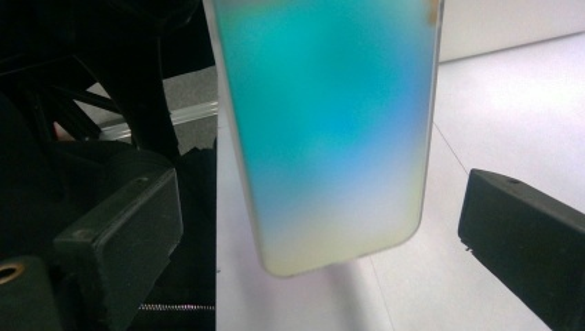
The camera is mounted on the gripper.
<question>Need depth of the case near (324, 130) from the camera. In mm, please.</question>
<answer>It's about 105 mm away.</answer>
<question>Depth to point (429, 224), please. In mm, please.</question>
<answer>That's 212 mm.</answer>
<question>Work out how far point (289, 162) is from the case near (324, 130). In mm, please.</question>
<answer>About 17 mm, straight-line.</answer>
